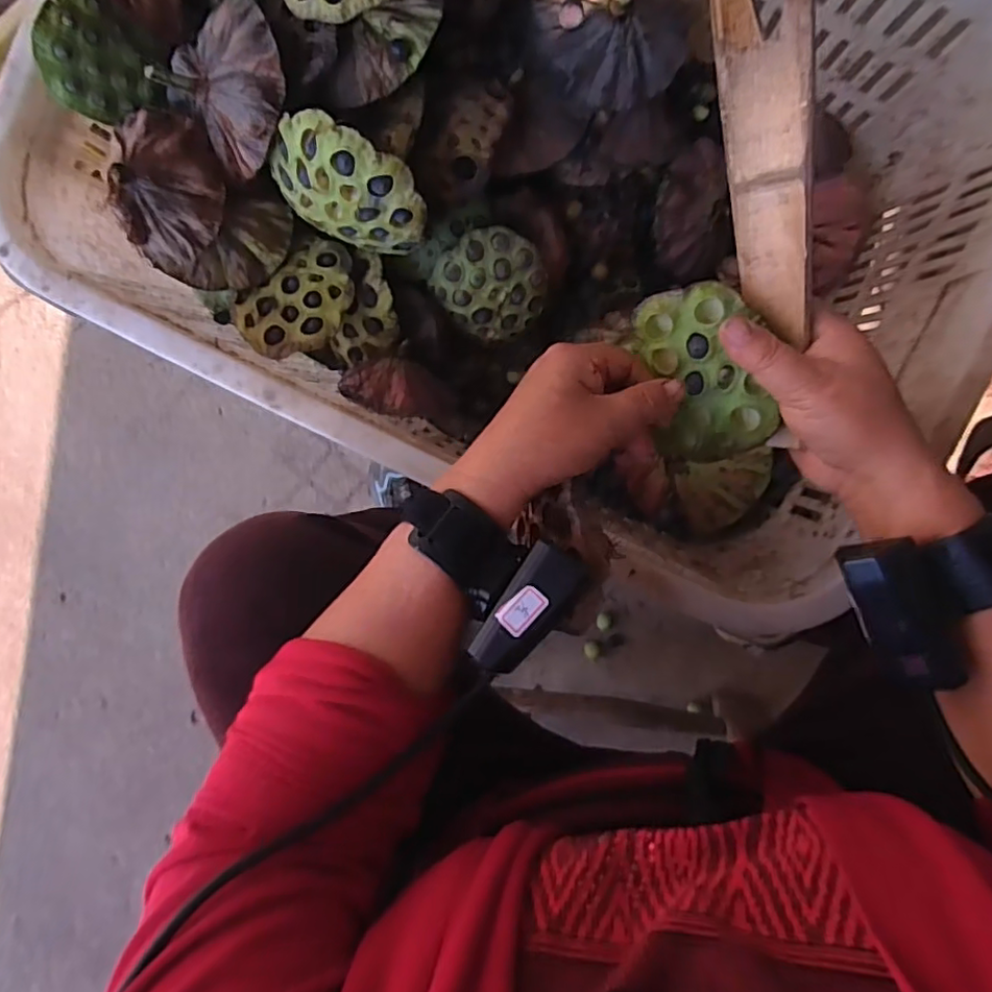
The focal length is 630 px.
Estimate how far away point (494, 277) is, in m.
0.53
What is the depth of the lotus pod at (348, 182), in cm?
45.7
